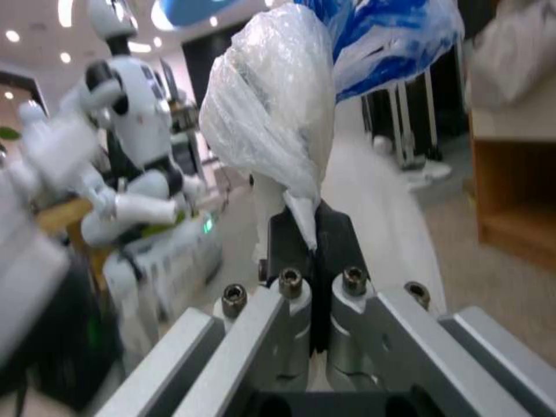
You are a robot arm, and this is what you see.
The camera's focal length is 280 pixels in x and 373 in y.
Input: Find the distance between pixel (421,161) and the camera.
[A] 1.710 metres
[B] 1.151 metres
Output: A
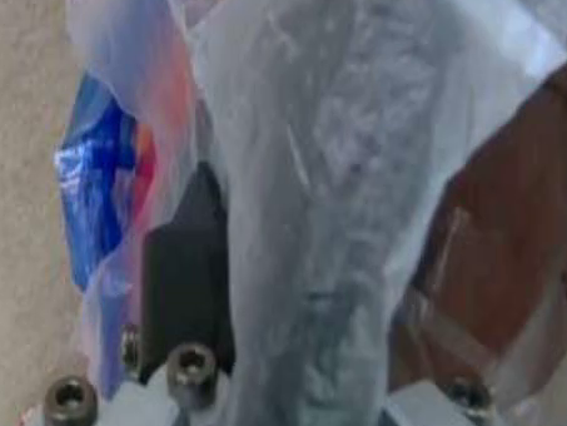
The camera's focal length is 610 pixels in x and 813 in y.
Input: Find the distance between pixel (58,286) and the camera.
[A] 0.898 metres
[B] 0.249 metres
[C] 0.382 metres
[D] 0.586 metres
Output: C
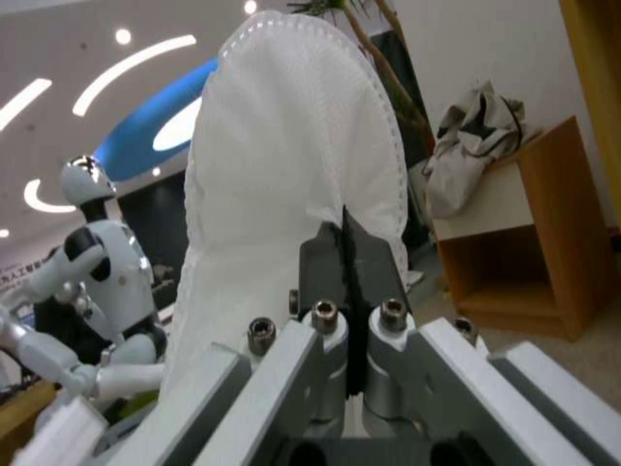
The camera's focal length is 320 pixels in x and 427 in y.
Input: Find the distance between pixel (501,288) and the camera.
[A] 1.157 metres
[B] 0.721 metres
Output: A
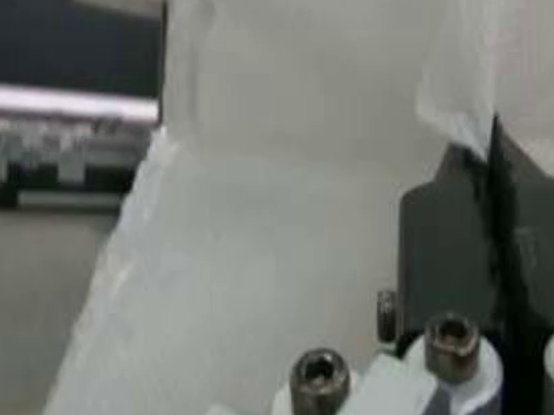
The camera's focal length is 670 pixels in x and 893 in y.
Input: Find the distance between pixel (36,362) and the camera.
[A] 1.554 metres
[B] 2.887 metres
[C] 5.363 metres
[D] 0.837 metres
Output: A
